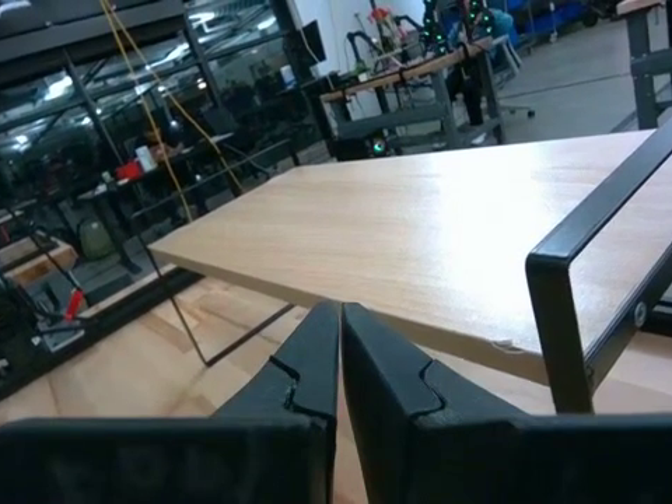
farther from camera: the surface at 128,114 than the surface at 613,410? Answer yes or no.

yes

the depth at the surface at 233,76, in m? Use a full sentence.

Measured from the camera, the surface at 233,76 is 4.41 metres away.

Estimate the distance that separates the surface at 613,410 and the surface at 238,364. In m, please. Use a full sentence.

Between the surface at 613,410 and the surface at 238,364, the distance is 0.32 metres.

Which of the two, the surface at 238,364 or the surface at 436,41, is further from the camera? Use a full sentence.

Out of the surface at 238,364 and the surface at 436,41, the one further from the camera is the surface at 436,41.

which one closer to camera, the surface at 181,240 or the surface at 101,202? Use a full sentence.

Comparing how far the surface at 181,240 and the surface at 101,202 are from the camera, the nearer is the surface at 181,240.

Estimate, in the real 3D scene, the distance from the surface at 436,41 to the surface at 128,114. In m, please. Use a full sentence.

The distance separating the surface at 436,41 and the surface at 128,114 is roughly 2.75 metres.

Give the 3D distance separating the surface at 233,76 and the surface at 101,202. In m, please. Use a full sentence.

distance from the surface at 233,76 to the surface at 101,202 is roughly 1.76 metres

